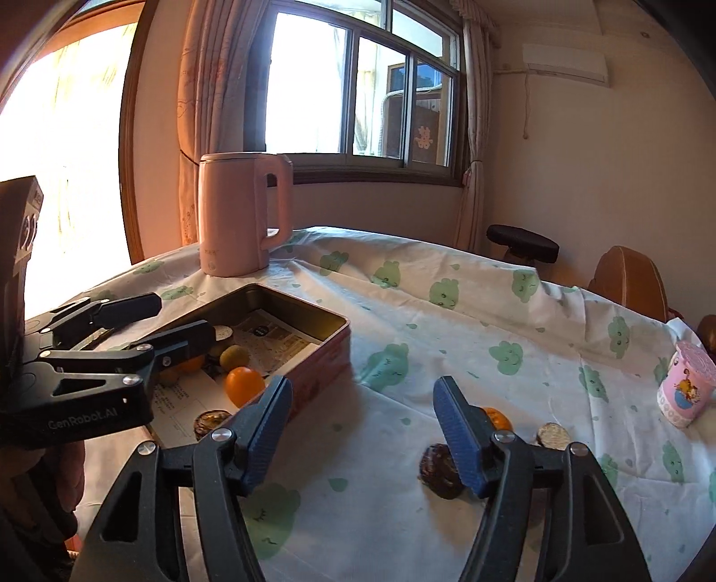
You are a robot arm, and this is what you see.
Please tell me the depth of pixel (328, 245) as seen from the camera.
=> 47.0 centimetres
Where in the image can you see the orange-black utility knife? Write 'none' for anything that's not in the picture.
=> none
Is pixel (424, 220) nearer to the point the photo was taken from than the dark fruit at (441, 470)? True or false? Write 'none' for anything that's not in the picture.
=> false
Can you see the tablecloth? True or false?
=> true
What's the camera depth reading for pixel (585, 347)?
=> 28.1 centimetres
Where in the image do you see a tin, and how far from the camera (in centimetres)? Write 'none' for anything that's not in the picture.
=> (334, 347), 23.3 centimetres
